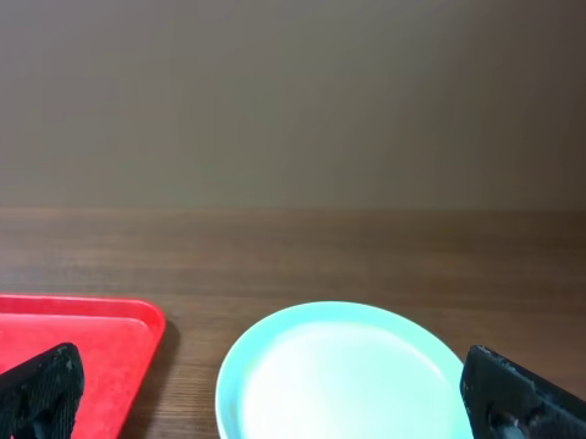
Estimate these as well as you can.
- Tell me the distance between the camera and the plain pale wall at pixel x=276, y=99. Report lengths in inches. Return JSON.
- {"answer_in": 21.5}
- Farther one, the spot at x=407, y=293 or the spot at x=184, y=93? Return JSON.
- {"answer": "spot at x=184, y=93"}
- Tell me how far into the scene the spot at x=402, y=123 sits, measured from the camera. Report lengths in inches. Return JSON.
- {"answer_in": 22.2}
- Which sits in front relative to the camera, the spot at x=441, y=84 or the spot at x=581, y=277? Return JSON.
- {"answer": "spot at x=581, y=277"}
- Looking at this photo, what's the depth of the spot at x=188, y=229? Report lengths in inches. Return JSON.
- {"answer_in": 21.4}
